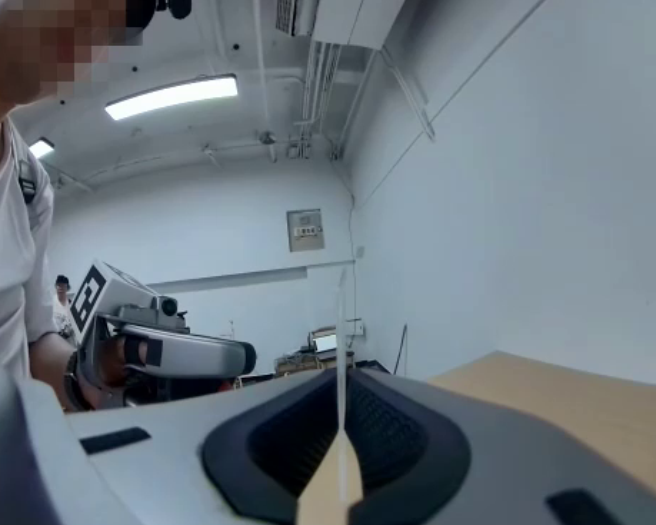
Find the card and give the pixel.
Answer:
(342, 335)

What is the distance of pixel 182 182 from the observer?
2581 millimetres

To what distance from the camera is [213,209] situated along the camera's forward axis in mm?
2618

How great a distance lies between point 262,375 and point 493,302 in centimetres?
273.8

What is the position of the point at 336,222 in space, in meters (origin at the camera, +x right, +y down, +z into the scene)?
(0.111, -0.529, 2.808)

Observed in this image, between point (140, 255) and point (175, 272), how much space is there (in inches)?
23.93

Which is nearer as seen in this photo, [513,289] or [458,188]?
[513,289]

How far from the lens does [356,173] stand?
2526 millimetres

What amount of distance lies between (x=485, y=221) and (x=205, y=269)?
286.5cm

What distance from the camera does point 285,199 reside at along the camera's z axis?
2752mm

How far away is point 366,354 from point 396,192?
2094 millimetres

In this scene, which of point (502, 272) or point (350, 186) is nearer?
point (502, 272)

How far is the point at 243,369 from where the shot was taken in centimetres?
13.9

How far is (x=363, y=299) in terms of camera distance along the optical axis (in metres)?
2.74

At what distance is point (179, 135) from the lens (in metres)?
2.21

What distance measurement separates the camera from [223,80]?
1281 mm

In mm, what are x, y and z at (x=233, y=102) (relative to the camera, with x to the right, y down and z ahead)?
(-1046, -1742, 1958)

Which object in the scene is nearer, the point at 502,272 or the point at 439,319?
the point at 502,272
